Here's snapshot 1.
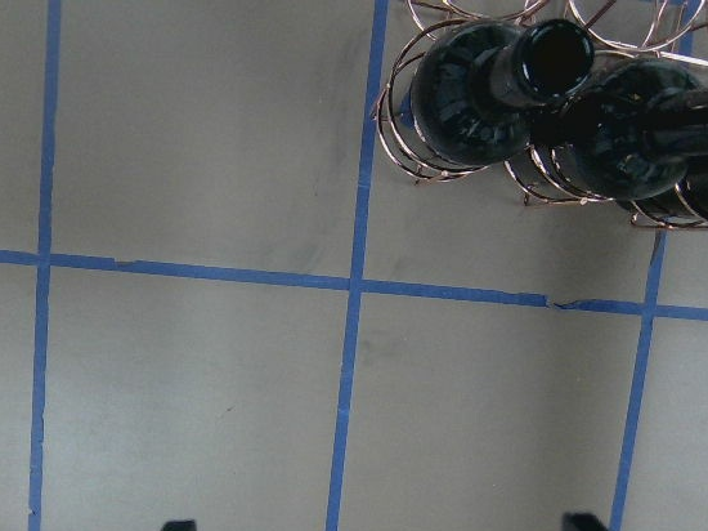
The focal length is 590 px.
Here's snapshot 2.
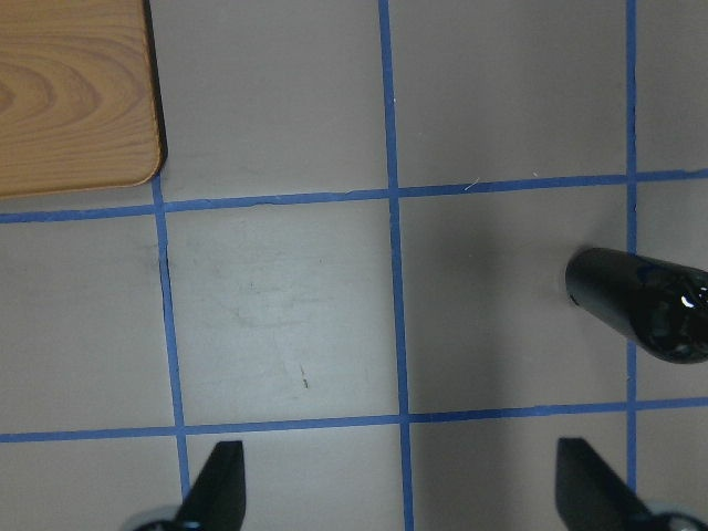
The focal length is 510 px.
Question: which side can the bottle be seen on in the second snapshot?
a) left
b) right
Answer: b) right

